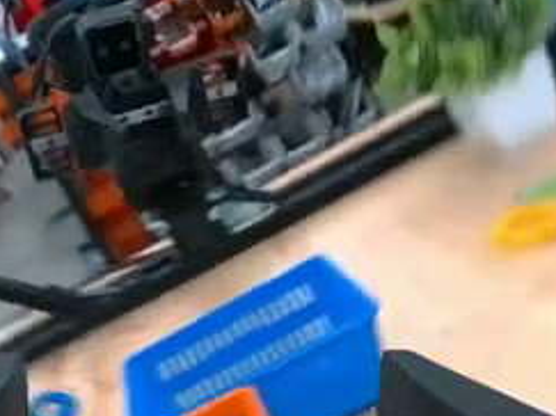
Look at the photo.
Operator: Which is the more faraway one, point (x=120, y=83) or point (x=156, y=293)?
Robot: point (x=156, y=293)
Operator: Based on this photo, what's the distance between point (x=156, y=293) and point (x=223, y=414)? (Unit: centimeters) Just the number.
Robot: 34.6
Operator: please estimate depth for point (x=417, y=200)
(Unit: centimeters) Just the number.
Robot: 65.2
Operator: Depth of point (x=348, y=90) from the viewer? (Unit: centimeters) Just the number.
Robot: 241.3
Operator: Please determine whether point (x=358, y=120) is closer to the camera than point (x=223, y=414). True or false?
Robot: false
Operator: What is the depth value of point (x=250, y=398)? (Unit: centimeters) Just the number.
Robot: 37.6
